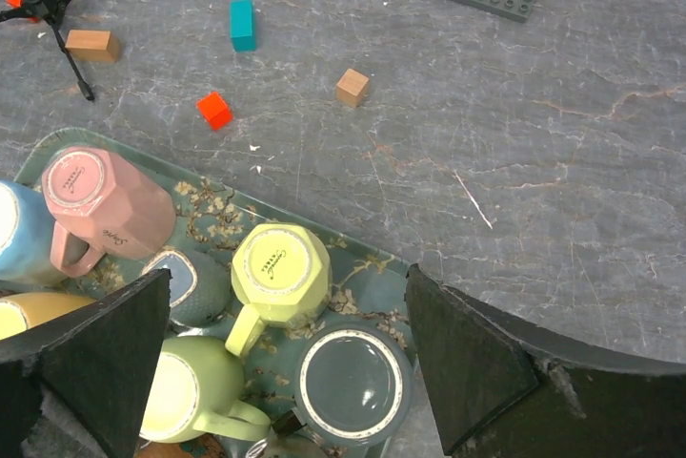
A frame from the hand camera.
Cropping away the upper part of the picture bit by bit, which of the pink mug at x=112, y=209 or the green mug at x=193, y=407 is the last to remain?
the green mug
If the gripper's shell got scuffed by the pink mug at x=112, y=209, which side, right or left in the camera's view, would the scuff least likely be on?
right
If someone slid the green mug at x=193, y=407 farther out on the gripper's same side, would it move right or left as seen by the camera?
left
Turning the camera which way, right or left, would fail to move the pink mug at x=112, y=209 toward the centre of the frame?
right
Want the green mug at x=193, y=407 closer to the image centre? Push it from which side, left or right?
left
